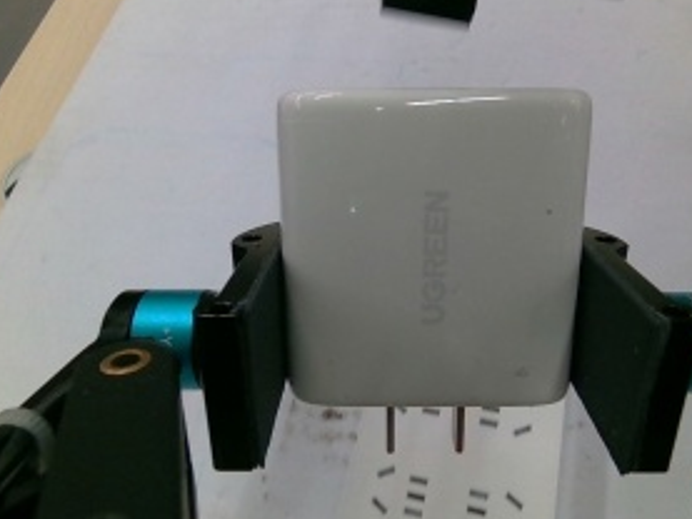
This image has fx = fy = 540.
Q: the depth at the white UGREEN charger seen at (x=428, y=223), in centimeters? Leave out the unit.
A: 8.2
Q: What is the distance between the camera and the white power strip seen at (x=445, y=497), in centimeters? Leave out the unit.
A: 22.0
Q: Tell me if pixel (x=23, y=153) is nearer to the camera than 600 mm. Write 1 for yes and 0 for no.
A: 1
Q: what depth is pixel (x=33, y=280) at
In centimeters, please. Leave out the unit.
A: 35.6
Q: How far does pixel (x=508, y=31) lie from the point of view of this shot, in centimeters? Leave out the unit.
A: 36.1
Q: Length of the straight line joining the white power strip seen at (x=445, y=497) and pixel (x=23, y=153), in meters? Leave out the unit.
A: 0.390
